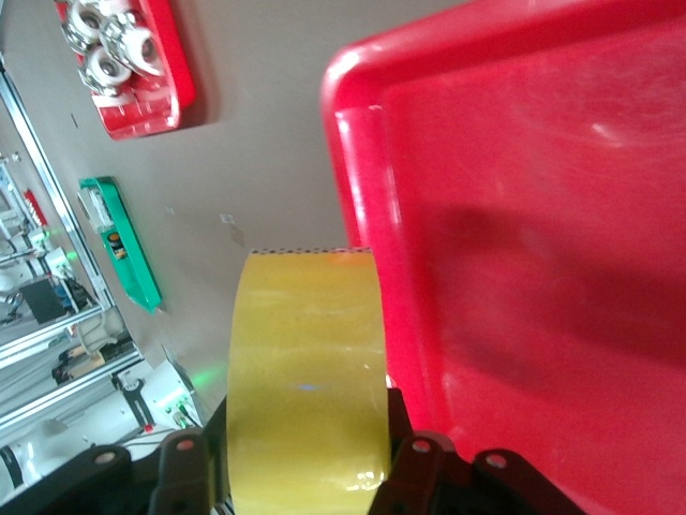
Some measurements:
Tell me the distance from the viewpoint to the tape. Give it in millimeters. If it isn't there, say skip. 129
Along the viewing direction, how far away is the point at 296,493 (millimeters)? 124
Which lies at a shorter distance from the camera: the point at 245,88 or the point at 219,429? point at 219,429
